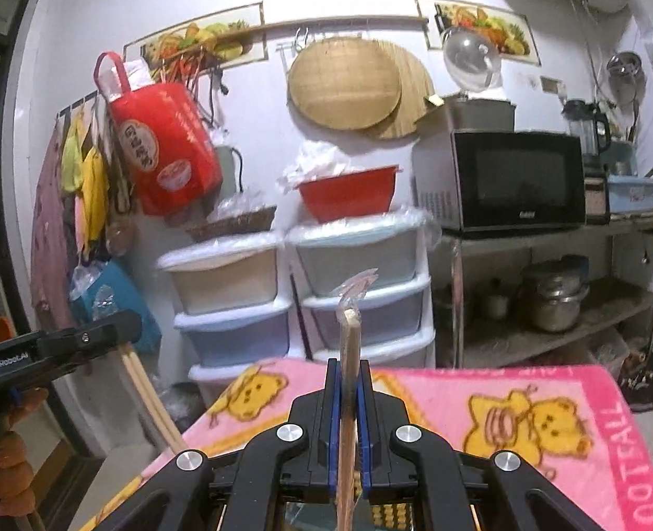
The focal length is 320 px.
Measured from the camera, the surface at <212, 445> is 47 centimeters away.
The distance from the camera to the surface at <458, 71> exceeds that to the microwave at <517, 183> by 29 centimeters.
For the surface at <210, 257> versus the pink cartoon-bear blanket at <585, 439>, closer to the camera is the pink cartoon-bear blanket at <585, 439>.
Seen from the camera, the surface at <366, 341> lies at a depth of 83 centimeters.
